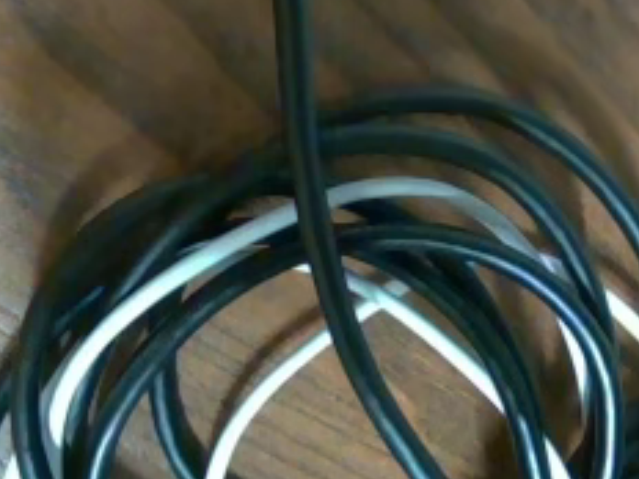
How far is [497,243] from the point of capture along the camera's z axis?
148 millimetres

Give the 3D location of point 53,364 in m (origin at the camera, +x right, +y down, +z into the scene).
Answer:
(-0.041, 0.020, 0.137)

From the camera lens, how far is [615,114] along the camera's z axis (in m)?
0.171

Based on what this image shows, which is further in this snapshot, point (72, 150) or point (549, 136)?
point (549, 136)

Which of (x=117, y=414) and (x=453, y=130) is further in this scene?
(x=453, y=130)

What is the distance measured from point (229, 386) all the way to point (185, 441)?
0.040 ft

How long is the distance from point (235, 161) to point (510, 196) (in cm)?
5.3

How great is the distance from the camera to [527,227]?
166 millimetres

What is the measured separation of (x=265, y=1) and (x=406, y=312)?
55mm

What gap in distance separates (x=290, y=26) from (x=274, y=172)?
0.083ft

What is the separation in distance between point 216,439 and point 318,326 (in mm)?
27

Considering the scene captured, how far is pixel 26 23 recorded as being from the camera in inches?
5.27

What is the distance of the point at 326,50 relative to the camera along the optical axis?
15.0 centimetres

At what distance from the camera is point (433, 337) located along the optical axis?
154 mm

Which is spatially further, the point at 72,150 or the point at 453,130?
the point at 453,130

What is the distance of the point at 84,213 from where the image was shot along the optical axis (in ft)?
0.461

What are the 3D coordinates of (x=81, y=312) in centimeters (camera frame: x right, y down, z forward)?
(-3.7, 1.1, 13.7)

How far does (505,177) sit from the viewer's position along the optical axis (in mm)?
150

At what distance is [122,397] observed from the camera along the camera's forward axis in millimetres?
137

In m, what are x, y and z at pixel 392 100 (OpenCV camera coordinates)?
(0.012, -0.022, 0.150)

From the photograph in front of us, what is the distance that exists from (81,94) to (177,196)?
2.1 centimetres
